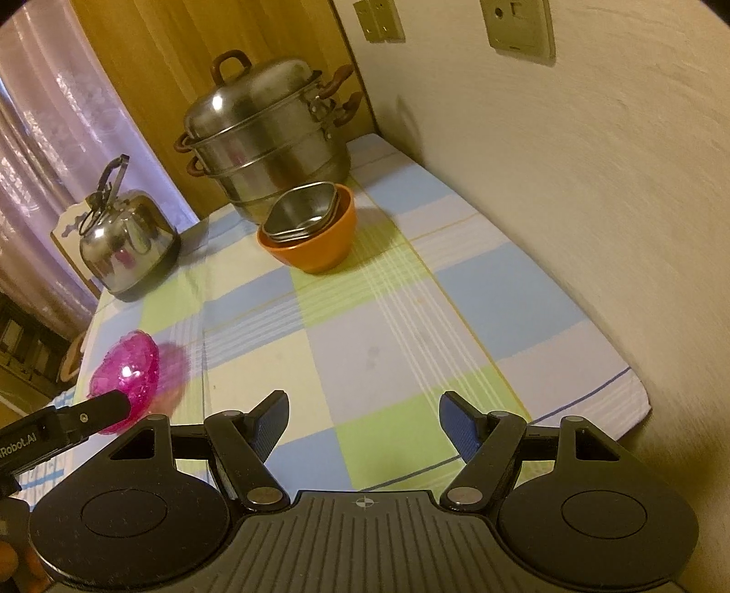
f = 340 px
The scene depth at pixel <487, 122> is 335 millimeters.
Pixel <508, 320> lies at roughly 348 millimeters from the camera.
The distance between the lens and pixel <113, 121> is 1098 millimeters.
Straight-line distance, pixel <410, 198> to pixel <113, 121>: 1560 millimeters.
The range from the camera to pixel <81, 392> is 527 millimeters.
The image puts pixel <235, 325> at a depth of 490 millimeters.
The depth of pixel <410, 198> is 543 millimeters.
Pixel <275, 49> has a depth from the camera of 560 millimeters.
